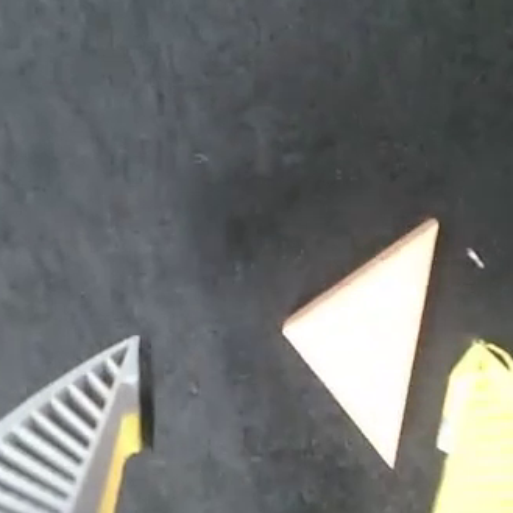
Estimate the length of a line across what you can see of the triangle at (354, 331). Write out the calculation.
True size ≈ 2.5 cm
Edges: (287, 319), (417, 343)
Size in the image = √((417 - 287)² + (343 - 319)²) = 132 px
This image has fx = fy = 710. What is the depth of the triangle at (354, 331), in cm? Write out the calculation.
Distance = focal length × true size / size in the image = 710 × 2.5 / 132 = 13.4 cm
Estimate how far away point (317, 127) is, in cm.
13.3
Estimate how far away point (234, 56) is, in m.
0.132
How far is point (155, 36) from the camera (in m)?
0.134
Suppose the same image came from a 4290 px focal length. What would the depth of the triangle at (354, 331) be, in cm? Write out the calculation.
Distance = focal length × true size / size in the image = 4290 × 2.5 / 132 = 81.2 cm
